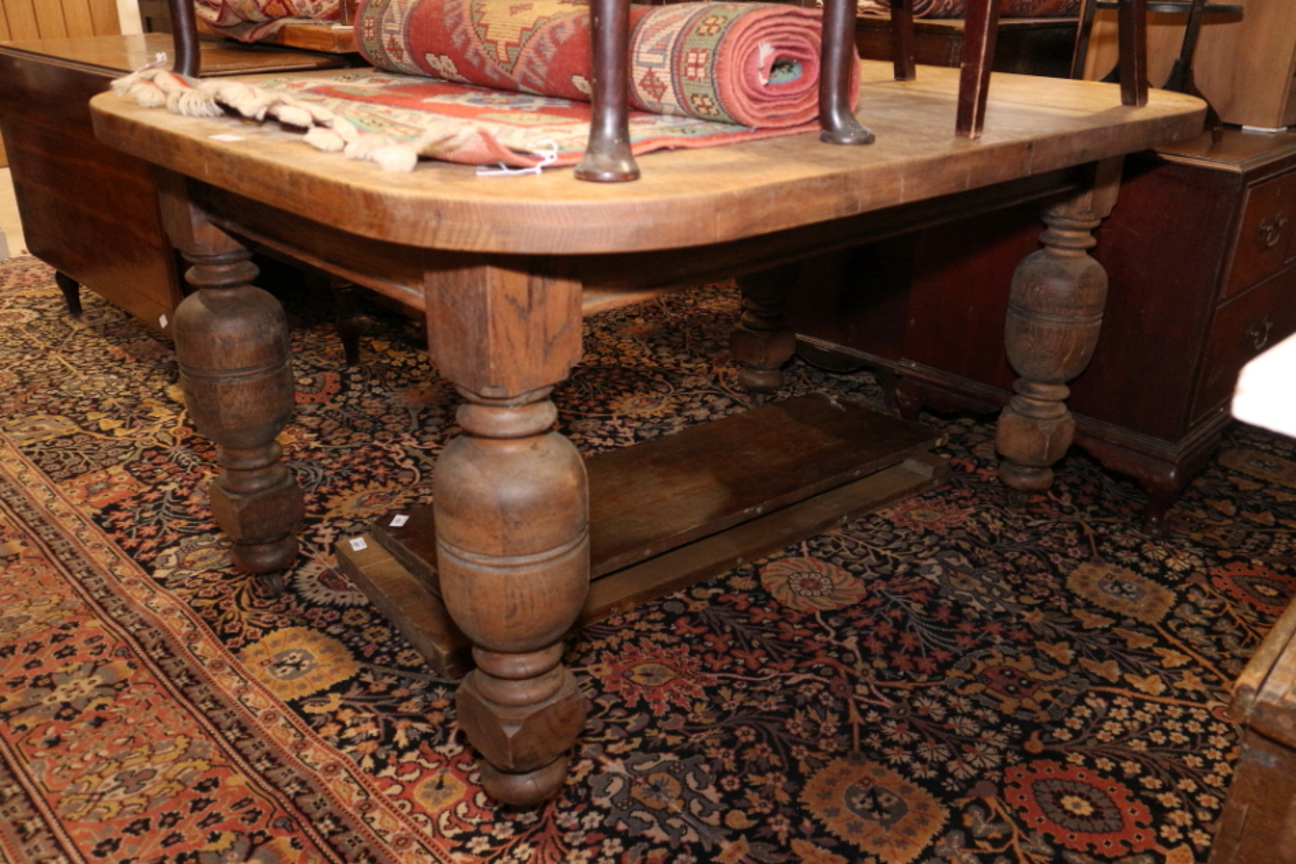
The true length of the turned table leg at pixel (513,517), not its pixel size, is 0.69 meters.
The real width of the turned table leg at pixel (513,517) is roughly 0.20 meters.
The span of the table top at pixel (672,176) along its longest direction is 1.37 meters.
